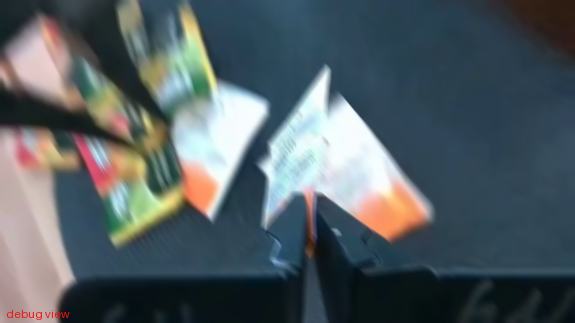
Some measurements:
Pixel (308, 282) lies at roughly 18cm from the camera.
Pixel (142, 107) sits 17cm from the camera.
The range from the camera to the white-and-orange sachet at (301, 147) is 13cm.
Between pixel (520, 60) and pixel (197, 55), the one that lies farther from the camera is pixel (197, 55).
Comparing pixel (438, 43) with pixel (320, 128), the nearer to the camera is pixel (320, 128).
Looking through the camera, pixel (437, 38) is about 17cm away.
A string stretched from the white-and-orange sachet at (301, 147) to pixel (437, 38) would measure 12cm.
